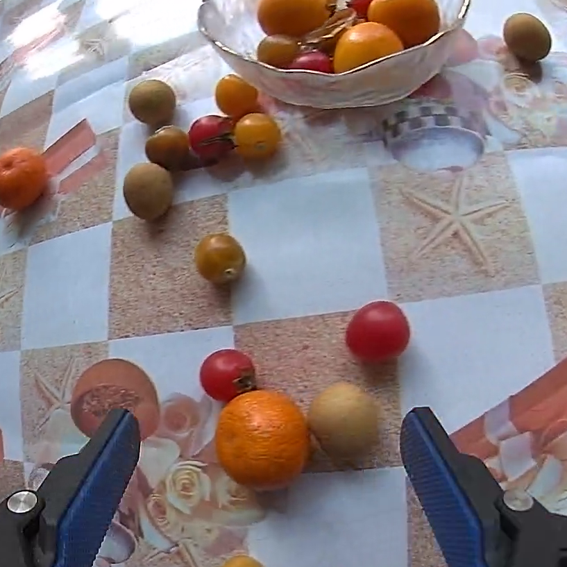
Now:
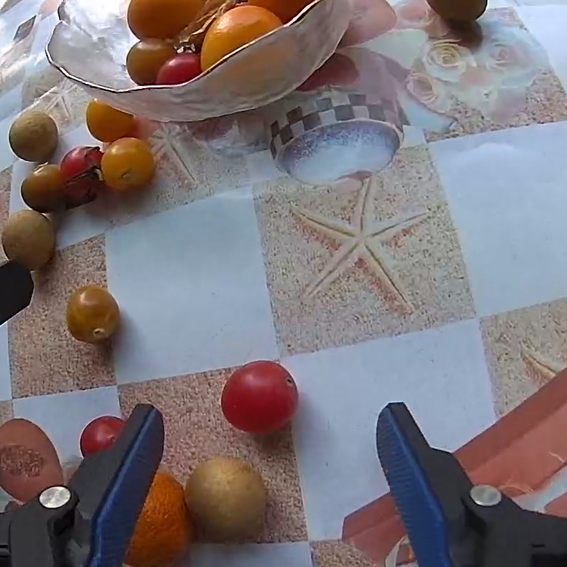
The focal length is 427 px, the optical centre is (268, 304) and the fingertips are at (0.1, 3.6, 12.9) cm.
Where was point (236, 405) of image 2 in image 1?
[361, 336]
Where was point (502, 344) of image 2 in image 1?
[559, 306]
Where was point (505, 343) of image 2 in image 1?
[561, 305]
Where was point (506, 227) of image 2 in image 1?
[563, 219]
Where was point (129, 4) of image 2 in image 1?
[260, 2]
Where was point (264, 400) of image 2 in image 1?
[386, 332]
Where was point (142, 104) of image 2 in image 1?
[287, 86]
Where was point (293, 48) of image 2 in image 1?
[421, 64]
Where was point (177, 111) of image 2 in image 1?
[317, 97]
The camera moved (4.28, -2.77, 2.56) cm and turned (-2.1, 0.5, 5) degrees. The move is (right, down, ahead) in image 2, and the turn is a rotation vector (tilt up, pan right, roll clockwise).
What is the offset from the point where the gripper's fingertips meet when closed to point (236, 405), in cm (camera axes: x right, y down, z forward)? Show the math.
Match in image 1: (361, 336)
Lens distortion: small
Without the rotation = (361, 336) rotated by (2.1, -0.5, -5) degrees = (359, 312)
Shift in x = 359 - 236 = 123 px
Pixels from centre = 359 - 268 = 91 px
Depth = (focal length * move right - pixels from centre * move ahead) / shift = (427 * 4.28 - 91 * 2.56) / 123 = (1827.56 - 232.96) / 123 = 1594.6 / 123 = 13.0 cm
Right of the camera = (x - centre x) * depth / focal length = (236 - 268) * 13.0 / 427 = -1.0 cm
Down from the camera = (y - centre y) * depth / focal length = (405 - 304) * 13.0 / 427 = 3.1 cm
From the fingertips = (right, down, depth) - fingertips = (-1.0, 3.1, 13.0) - (0.1, 3.6, 12.9) = (-1.1, -0.5, 0.1) cm
If I closed now, would that point be between the fingertips? yes
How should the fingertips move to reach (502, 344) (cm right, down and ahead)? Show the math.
Match in image 1: (559, 306)
Lens distortion: too large to triangulate
Depth by eye: about 12.0 cm
Right of the camera: about 7.4 cm
Down from the camera: about 1.3 cm
From the fingertips = (right, down, depth) - fingertips = (7.4, 1.3, 12.0) - (0.1, 3.6, 12.9) = (7.3, -2.3, -0.9) cm
If I closed now, would that point be between the fingertips? no
